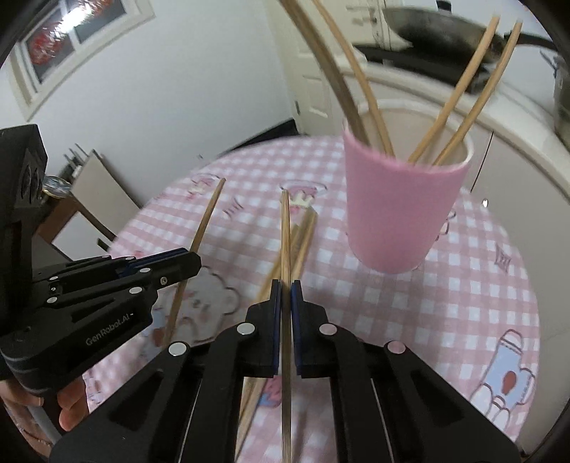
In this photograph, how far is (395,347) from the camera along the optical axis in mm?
64

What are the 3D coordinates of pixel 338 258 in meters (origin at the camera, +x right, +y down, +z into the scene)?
(0.047, 0.022, 0.184)

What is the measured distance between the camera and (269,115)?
1495mm

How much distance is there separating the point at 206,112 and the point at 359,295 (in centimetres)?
148.3

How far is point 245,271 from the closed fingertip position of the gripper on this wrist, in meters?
0.078

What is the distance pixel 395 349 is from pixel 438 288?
118mm

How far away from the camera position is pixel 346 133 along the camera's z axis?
0.108 meters

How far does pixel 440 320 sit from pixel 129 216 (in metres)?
1.446

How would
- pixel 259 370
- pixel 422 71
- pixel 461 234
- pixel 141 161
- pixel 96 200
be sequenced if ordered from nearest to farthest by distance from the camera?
pixel 259 370 → pixel 461 234 → pixel 422 71 → pixel 96 200 → pixel 141 161

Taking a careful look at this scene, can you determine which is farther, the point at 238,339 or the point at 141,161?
the point at 141,161

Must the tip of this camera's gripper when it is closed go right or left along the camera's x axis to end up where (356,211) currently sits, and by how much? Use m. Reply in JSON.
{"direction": "right", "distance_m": 0.046}

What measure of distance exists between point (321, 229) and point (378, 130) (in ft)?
0.347

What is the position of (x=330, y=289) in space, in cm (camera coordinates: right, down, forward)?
(3.7, 4.5, 17.0)

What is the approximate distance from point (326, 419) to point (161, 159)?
1583 mm

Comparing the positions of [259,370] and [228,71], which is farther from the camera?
[228,71]

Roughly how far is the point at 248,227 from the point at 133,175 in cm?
145.6

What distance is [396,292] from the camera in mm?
154

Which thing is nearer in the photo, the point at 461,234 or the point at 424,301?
the point at 424,301

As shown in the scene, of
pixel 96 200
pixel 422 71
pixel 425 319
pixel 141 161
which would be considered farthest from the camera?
pixel 141 161

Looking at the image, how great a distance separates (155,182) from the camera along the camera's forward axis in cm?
135.4

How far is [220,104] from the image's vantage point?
1252 millimetres

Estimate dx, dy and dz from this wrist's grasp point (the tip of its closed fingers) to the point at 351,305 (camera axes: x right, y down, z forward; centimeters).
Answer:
(5.1, 1.9, 2.9)

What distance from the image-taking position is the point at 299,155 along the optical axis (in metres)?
0.283

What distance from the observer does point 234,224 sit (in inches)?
9.26

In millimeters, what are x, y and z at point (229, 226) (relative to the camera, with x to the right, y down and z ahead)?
(-60, -7, 235)

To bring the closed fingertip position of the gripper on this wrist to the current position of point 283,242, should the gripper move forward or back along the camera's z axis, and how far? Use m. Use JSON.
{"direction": "forward", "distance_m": 0.025}

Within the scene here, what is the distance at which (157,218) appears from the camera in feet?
0.922
